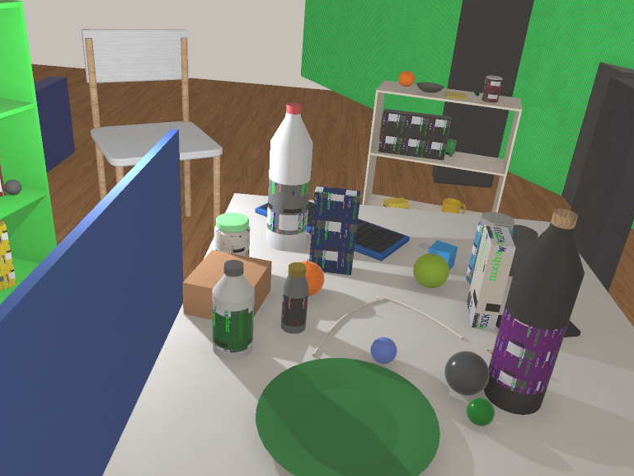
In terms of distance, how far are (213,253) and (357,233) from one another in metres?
0.377

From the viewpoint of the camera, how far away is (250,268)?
107.1 centimetres

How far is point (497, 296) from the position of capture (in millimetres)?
1037

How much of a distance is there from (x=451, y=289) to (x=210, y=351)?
510 mm

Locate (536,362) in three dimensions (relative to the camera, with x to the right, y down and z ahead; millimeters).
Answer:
(311, 177, 833)

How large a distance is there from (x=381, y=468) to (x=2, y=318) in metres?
0.517

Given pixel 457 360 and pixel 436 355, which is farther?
pixel 436 355

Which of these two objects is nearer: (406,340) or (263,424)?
(263,424)

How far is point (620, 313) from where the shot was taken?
115.6cm

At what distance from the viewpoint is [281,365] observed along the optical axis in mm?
934

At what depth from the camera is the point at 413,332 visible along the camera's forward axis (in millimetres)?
1043

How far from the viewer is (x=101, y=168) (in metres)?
2.496

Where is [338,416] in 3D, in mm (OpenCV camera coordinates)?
(31, 255, 839)

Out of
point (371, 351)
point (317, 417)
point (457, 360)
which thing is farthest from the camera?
point (371, 351)

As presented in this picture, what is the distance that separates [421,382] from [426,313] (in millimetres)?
202

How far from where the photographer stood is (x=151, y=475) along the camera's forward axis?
728 mm

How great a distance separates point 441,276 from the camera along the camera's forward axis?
1151 mm
